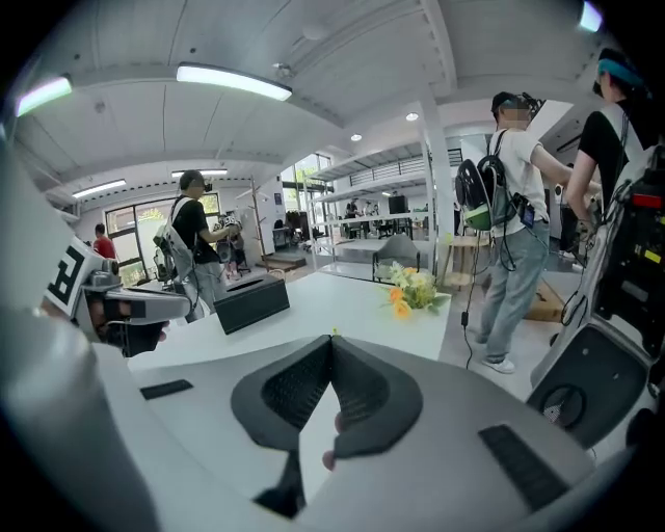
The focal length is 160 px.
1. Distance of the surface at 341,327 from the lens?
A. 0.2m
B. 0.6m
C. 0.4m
C
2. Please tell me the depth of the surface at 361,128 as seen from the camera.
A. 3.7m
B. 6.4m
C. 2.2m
C
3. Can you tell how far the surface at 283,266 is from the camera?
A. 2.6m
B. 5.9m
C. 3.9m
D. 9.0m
C
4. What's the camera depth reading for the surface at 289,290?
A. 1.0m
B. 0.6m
B
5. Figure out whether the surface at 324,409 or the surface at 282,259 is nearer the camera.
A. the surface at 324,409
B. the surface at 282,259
A
